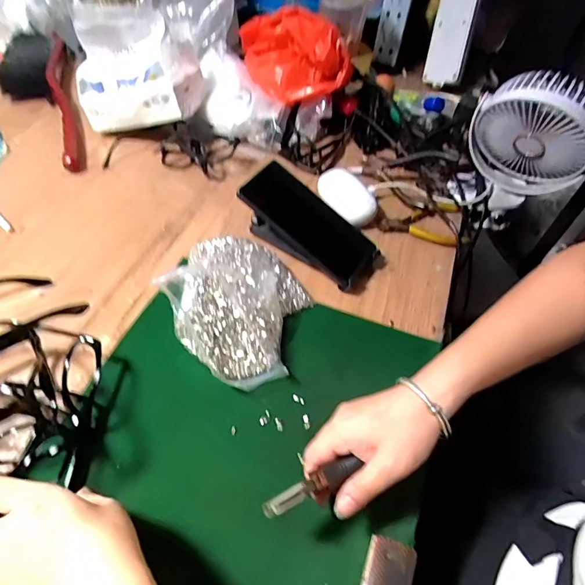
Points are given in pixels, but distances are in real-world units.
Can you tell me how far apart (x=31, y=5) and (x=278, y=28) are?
50.8 centimetres

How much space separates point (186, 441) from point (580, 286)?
35.5 cm

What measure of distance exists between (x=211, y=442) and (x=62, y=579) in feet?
0.513

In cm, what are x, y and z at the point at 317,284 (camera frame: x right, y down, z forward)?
(3.0, -0.9, 49.6)

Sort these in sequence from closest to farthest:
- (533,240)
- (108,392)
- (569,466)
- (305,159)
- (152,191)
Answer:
(108,392)
(152,191)
(305,159)
(569,466)
(533,240)

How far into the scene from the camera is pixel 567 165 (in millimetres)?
549

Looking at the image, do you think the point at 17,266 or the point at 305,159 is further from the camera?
the point at 305,159

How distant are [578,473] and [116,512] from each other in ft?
4.836

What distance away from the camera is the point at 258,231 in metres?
0.526

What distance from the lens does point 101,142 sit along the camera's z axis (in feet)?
2.128

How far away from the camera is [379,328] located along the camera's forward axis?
455mm

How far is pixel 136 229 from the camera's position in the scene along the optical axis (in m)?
0.526

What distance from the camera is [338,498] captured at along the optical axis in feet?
0.991

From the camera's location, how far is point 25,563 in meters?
0.229

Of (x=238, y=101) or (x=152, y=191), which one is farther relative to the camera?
(x=238, y=101)

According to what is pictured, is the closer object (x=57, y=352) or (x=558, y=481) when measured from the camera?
(x=57, y=352)

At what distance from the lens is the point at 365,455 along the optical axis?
0.990ft

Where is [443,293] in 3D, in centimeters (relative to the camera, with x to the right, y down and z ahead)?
(17.8, 0.2, 49.3)

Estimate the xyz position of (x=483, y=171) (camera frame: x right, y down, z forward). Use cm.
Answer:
(29.5, -18.7, 64.4)

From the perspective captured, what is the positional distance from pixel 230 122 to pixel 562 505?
0.615 meters

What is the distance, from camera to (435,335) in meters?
0.458

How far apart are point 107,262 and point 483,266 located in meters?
0.802

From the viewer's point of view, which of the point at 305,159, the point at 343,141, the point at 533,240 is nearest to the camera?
the point at 305,159
